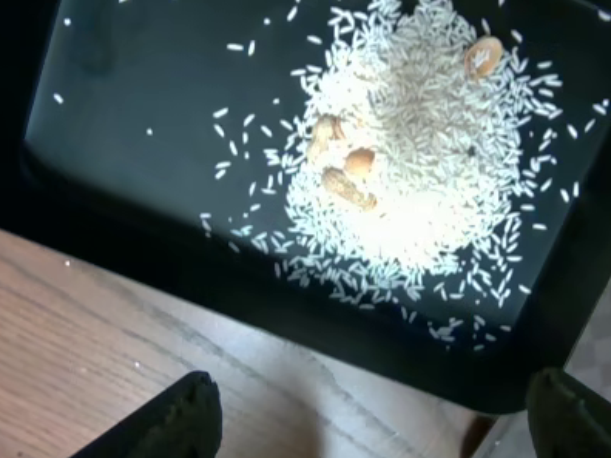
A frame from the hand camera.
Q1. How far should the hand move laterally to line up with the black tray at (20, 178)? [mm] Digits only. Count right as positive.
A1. -161

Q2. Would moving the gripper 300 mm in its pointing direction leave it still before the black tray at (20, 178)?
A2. no

